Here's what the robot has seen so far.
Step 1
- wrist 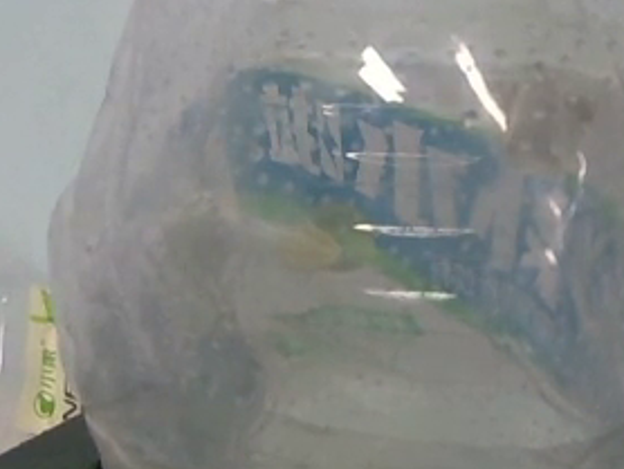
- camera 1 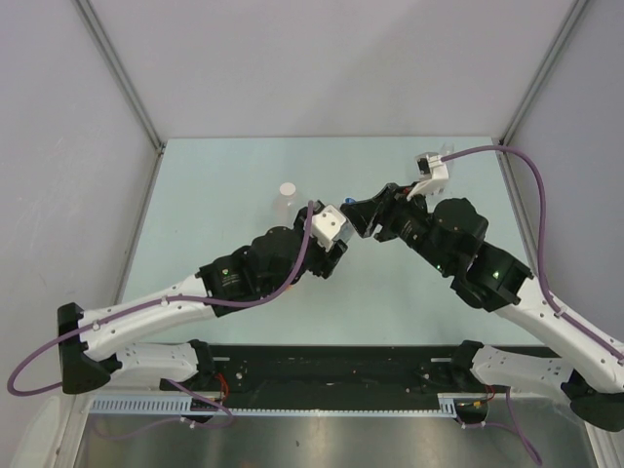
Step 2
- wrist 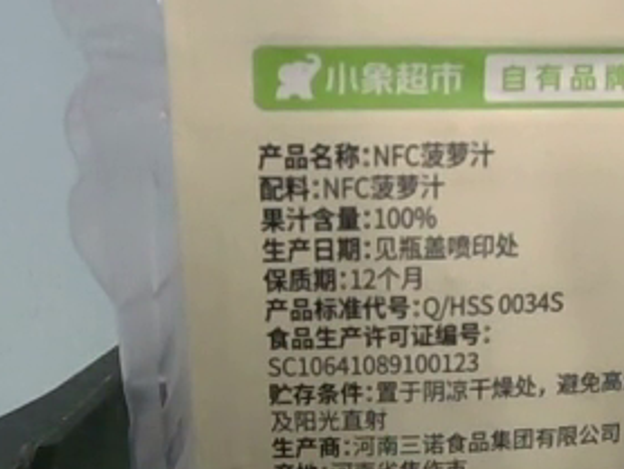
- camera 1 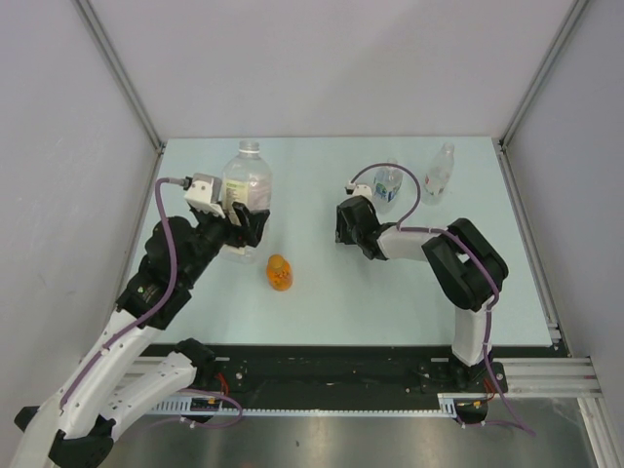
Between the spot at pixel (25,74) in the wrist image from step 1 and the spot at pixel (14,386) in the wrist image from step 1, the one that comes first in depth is the spot at pixel (14,386) in the wrist image from step 1.
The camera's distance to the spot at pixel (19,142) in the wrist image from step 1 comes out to 560 mm.
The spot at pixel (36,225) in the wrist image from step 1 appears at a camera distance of 532 mm.
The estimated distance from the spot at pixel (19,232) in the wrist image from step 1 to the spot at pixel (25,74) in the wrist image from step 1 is 111 mm.
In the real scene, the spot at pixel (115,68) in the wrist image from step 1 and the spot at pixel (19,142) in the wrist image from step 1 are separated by 74 mm, point to point.
